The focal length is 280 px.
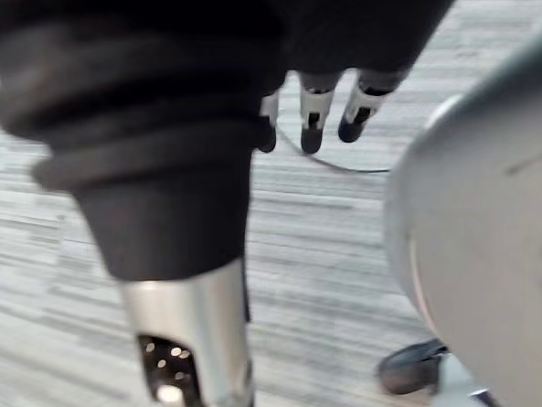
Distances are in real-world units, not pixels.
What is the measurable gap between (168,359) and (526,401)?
124 mm

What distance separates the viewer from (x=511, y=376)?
98mm

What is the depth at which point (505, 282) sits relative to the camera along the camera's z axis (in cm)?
9.3

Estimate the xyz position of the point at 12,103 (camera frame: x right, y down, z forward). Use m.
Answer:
(-0.046, -0.018, 0.049)

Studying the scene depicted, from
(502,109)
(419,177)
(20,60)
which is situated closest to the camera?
(20,60)

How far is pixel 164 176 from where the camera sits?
4.9 cm

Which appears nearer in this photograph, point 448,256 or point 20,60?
point 20,60

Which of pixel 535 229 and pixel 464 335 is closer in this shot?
pixel 535 229

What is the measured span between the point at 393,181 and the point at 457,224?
55 millimetres

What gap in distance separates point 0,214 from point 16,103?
1032 mm

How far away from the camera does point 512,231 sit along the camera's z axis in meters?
0.089

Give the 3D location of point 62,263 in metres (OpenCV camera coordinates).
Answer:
(-0.503, 0.146, 0.656)

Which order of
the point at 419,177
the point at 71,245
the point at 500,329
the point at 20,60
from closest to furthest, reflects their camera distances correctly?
the point at 20,60 → the point at 500,329 → the point at 419,177 → the point at 71,245

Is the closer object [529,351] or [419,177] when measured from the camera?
[529,351]

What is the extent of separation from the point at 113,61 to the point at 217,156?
0.022m

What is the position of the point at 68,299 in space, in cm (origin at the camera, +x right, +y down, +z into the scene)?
(-47.0, 22.3, 62.6)

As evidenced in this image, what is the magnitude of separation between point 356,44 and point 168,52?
55 millimetres

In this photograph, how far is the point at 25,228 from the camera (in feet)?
2.388

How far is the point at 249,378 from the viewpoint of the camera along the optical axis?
0.072 m

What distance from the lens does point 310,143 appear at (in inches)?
8.80

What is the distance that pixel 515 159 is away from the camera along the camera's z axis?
0.086 m

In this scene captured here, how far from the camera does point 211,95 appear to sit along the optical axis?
0.168 feet
